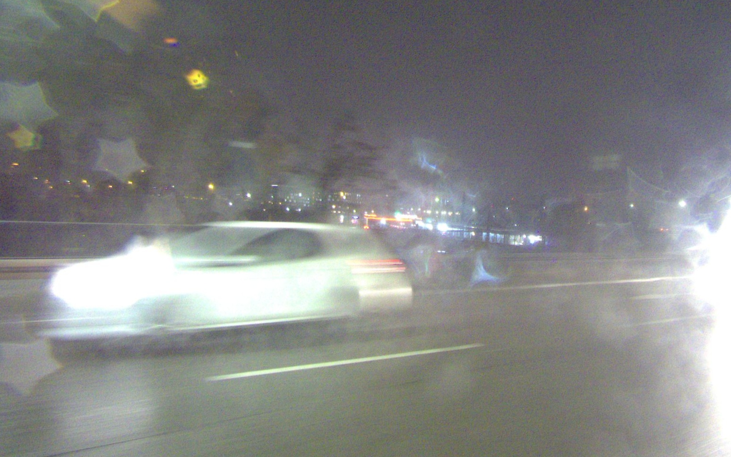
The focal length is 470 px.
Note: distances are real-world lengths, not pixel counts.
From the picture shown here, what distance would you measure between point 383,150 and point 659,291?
911 cm

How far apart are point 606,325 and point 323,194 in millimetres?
12021

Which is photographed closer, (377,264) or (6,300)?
(377,264)

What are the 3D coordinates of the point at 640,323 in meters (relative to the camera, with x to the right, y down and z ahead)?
(4.26, 1.41, 7.09)

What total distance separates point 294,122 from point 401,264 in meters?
10.2

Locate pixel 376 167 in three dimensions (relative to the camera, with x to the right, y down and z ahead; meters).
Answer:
(0.40, -2.10, 16.74)

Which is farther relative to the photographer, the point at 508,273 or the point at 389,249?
the point at 508,273

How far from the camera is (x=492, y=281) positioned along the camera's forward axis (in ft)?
36.1

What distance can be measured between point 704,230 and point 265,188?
2110 cm

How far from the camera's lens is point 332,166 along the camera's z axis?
52.8 feet

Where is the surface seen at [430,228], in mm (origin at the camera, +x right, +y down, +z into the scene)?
(1992, 3, 14284)

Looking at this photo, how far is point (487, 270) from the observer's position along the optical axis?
38.5 feet

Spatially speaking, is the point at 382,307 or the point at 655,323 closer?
the point at 382,307

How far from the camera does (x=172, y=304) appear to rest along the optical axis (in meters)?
5.45

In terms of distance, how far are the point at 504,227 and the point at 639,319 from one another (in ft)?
27.4

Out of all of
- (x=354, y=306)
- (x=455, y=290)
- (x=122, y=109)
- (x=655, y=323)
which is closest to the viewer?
(x=354, y=306)

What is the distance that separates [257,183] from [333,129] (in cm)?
843

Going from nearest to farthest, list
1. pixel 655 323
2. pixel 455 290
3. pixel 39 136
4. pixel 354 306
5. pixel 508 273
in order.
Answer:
pixel 354 306, pixel 655 323, pixel 455 290, pixel 508 273, pixel 39 136

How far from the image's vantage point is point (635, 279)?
13.2 meters

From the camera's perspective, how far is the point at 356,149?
1593cm

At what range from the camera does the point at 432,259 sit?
10.7 metres

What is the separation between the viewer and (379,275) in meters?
6.54

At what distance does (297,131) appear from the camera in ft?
52.5
